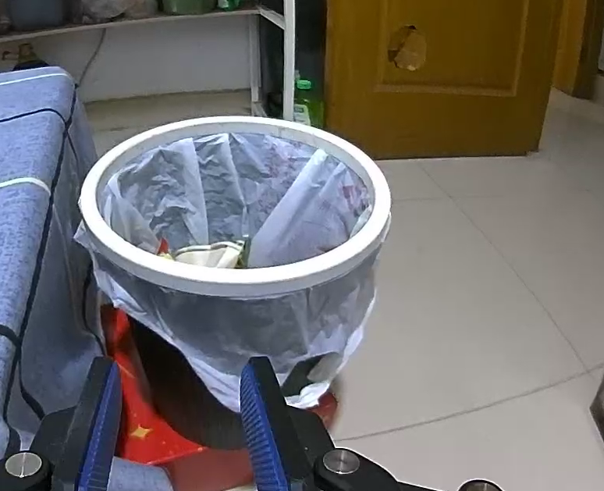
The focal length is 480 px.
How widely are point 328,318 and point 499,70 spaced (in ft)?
4.17

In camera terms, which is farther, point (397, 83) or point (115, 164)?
point (397, 83)

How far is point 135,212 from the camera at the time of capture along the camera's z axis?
412mm

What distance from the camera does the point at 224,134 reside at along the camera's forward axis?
1.522 feet

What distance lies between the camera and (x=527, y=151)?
1504 mm

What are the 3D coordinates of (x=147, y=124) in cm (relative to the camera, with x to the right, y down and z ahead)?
(-48.0, -39.1, 144.7)

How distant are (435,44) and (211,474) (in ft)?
3.81

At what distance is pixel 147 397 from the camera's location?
484 mm

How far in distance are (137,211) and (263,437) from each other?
0.36 metres

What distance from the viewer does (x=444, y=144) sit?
4.515ft

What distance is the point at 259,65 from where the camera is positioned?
1.40 m

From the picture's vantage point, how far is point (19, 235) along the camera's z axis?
0.25 m

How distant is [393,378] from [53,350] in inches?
22.12

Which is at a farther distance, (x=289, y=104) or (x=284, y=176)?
(x=289, y=104)

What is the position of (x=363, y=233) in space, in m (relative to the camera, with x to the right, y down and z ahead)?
(0.042, -0.008, 0.328)

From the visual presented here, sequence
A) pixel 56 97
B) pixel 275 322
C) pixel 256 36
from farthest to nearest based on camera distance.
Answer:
pixel 256 36 > pixel 56 97 > pixel 275 322

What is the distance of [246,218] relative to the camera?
1.634 ft

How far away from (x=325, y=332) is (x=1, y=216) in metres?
0.24

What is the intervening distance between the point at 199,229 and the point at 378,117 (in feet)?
2.96

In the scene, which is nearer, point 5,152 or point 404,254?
point 5,152

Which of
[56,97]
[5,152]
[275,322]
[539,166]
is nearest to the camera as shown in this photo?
[275,322]

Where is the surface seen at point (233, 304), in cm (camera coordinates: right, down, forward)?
(-4.2, 3.7, 29.6)

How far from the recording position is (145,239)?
435 mm
